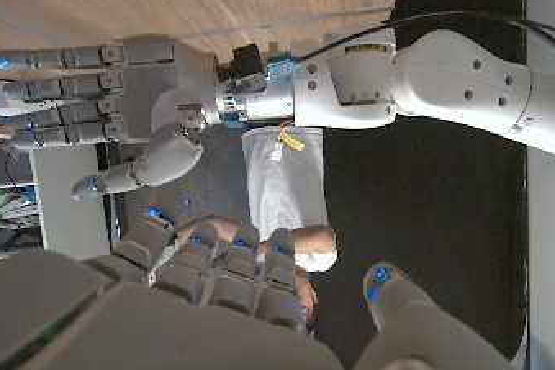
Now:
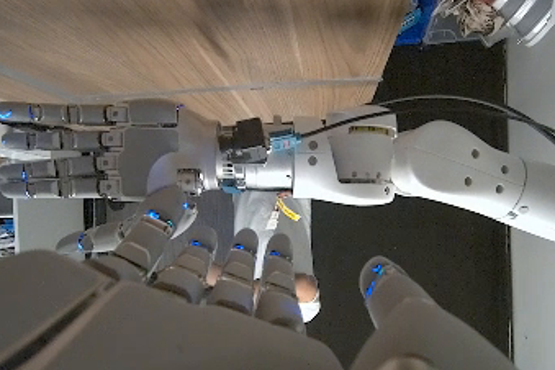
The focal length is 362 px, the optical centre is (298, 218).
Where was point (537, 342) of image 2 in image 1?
[553, 282]
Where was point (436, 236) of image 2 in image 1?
[451, 182]
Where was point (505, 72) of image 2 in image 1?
[524, 3]
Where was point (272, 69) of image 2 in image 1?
[281, 2]
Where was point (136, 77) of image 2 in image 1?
[145, 21]
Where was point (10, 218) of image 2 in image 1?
[31, 184]
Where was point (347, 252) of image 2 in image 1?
[361, 203]
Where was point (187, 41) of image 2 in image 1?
out of view
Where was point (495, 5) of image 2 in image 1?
out of view
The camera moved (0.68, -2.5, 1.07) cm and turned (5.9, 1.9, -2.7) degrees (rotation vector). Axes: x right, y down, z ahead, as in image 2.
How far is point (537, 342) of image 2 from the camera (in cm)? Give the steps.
Match in image 1: (553, 282)
Lens distortion: small, but non-square pixels can throw off triangulation
Depth ≈ 148.6 cm
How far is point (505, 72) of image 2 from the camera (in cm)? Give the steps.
Match in image 1: (524, 3)
Lens distortion: small, but non-square pixels can throw off triangulation
Depth ≈ 172.0 cm
